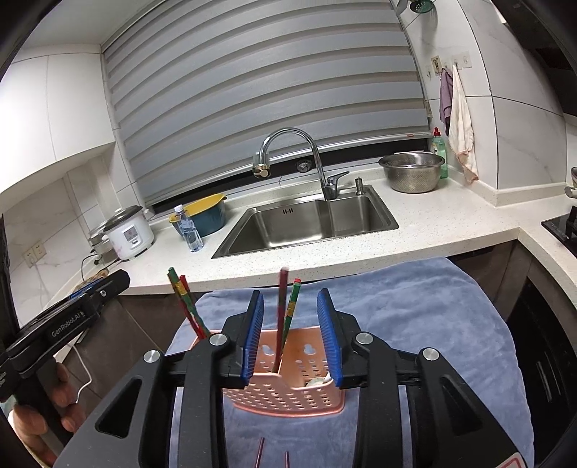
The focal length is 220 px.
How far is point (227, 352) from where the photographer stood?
0.077 metres

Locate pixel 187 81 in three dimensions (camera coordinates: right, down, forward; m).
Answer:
(-0.520, -0.815, 0.827)

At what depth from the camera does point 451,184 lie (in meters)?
0.713

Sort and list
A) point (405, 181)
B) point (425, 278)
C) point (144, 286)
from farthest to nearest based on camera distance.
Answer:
point (405, 181), point (144, 286), point (425, 278)

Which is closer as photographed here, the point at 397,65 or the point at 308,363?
the point at 308,363

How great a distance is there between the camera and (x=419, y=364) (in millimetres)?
65

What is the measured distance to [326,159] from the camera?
39.66 inches

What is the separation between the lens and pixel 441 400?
4.5 centimetres

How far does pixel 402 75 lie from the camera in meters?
0.714

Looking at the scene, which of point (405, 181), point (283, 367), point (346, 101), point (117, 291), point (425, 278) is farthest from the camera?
point (346, 101)

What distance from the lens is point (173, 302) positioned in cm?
68.2

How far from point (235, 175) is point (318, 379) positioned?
1.035 meters

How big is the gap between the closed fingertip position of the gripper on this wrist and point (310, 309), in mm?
356

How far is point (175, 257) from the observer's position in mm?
788

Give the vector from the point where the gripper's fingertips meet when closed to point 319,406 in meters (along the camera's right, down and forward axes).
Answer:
(0.040, 0.188, 0.113)

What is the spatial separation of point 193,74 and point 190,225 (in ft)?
2.594

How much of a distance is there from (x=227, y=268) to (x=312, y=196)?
53.1 centimetres

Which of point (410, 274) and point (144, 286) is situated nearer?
point (410, 274)

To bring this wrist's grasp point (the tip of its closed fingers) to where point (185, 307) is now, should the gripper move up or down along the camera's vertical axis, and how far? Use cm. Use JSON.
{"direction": "down", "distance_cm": 5.2}

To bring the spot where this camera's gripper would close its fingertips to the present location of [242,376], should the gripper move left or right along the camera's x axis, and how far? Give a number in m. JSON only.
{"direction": "left", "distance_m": 0.018}

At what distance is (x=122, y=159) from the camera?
103.1cm

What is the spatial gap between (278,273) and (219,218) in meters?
0.476

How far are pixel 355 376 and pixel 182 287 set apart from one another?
10.08 inches

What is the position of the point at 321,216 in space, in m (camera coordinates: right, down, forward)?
(0.139, -0.113, 0.966)

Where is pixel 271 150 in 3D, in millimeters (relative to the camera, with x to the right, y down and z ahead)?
(-89, -433, 991)

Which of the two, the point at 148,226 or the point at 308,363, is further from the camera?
the point at 148,226

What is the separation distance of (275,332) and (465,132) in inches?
31.72
